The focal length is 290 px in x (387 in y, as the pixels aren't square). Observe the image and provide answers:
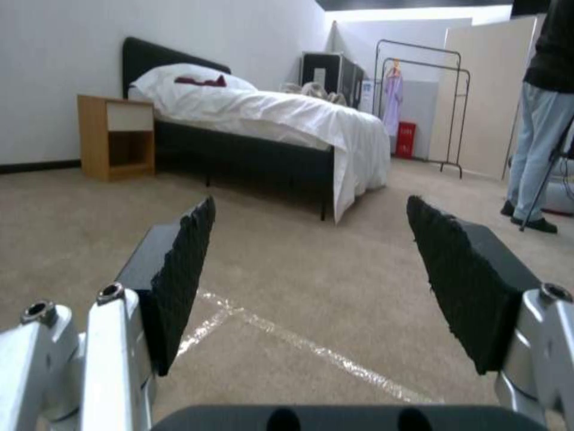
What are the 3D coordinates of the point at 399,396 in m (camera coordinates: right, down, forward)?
(0.272, 0.334, 0.705)

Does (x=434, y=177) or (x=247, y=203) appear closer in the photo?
(x=247, y=203)

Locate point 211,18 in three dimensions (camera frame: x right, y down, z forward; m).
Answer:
(-0.884, -1.716, 3.393)

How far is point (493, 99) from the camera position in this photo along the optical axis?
4.953 meters

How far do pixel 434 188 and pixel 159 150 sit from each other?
2.922m

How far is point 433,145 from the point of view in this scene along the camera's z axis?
561.6 cm

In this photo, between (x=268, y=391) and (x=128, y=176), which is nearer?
(x=268, y=391)

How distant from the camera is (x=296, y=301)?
1015mm

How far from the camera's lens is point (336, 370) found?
2.497ft

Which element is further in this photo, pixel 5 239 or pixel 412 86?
pixel 412 86

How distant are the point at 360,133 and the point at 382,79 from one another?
273.8 cm

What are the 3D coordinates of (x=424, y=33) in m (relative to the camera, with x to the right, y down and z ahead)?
(2.678, -2.648, 5.679)

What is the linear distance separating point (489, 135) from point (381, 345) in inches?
214.69

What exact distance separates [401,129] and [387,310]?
17.863 ft

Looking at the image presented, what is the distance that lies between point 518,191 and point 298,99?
2.019m

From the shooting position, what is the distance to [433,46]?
221.06 inches

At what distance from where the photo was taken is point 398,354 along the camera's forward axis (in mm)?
842

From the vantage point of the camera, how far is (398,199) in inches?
101.63

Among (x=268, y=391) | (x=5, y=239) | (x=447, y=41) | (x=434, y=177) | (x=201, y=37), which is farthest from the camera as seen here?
(x=447, y=41)

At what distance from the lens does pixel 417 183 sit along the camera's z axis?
11.273 ft

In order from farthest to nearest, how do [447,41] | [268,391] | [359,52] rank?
[359,52], [447,41], [268,391]

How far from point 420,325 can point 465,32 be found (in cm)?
554.8

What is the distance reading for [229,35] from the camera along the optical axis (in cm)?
368.9
